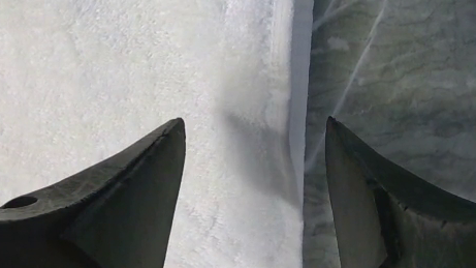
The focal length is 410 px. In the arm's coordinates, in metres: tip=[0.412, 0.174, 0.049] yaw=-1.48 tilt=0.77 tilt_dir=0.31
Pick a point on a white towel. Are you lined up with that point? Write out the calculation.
White towel: pixel (67, 51)
Spot straight below the gripper: (263, 121)
Gap right in the picture ~ -0.093 m
Gap up in the picture ~ 0.028 m
Picture right, in the arm's axes = (cos(yaw), sin(yaw)) = (cos(-1.48), sin(-1.48)) = (0.091, -0.996)
Picture up, in the arm's axes = (-sin(yaw), cos(yaw)) = (0.996, 0.091)
Move = gap right * picture right + gap up * picture up = -0.093 * (0.091, -0.996) + 0.028 * (0.996, 0.091) = (0.019, 0.095) m
Goal = tip + move = (0.412, 0.174) + (0.019, 0.095) = (0.431, 0.269) m
Distance to move = sqrt(0.019**2 + 0.095**2) = 0.097 m
Lined up (within 0.02 m)? 0.097 >= 0.02, so no
